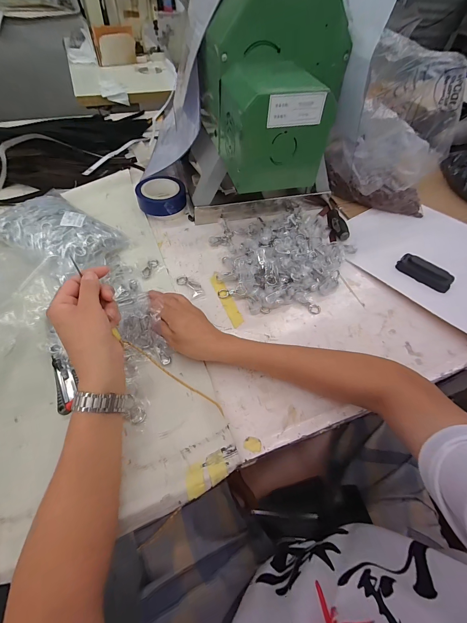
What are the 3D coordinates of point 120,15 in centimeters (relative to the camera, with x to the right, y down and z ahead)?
(-53.3, -139.3, 128.5)

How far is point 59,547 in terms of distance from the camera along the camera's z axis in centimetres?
25.9

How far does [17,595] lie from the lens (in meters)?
0.249

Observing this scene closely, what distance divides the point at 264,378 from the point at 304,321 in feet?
0.481

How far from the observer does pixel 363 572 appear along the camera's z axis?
251mm

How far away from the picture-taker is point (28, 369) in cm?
42.7

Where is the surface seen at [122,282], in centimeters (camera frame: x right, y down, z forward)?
(-21.8, -5.6, 53.2)

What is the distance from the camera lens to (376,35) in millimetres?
430

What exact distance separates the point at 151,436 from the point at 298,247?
0.440m

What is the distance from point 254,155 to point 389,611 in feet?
1.776

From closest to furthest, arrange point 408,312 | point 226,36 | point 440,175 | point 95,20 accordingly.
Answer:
1. point 226,36
2. point 408,312
3. point 440,175
4. point 95,20

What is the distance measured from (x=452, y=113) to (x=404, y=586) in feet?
2.742

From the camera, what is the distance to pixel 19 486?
0.349 metres

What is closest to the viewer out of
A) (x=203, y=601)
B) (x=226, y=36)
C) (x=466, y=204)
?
(x=203, y=601)

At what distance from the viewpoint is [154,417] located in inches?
15.99

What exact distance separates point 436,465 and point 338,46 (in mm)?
648

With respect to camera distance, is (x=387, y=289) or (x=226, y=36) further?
(x=387, y=289)

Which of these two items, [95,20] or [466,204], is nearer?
[466,204]

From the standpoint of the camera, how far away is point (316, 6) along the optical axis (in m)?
0.426

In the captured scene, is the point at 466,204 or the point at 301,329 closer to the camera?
the point at 301,329

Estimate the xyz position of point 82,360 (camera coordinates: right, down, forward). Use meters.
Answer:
(-0.176, 0.057, 0.318)

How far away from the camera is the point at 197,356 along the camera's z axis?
1.400 ft

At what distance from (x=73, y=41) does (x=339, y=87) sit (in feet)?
5.505
